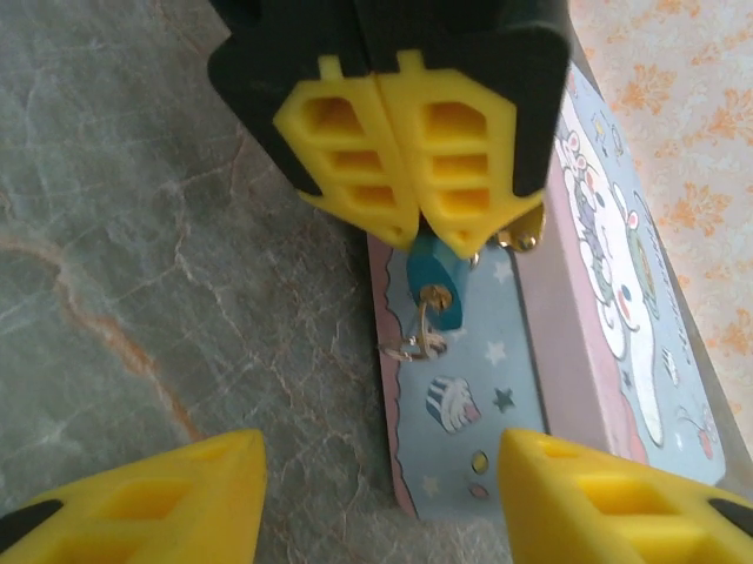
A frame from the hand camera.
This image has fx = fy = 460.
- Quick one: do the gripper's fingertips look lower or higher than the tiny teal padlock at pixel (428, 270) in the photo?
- Lower
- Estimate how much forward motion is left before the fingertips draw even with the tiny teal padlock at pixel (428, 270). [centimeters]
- About 3 cm
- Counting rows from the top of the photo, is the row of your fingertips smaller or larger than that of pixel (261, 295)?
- Larger
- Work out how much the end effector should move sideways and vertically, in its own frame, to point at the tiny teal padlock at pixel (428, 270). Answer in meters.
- Right by 0.01 m / up by 0.03 m
